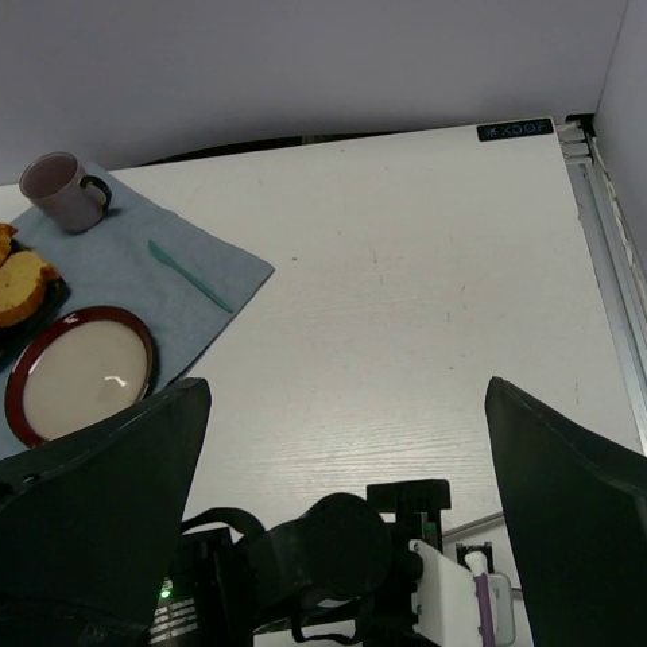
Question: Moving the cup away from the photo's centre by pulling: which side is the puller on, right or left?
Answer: left

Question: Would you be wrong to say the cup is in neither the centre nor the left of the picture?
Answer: yes

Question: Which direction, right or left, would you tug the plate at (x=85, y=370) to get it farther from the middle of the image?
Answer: left

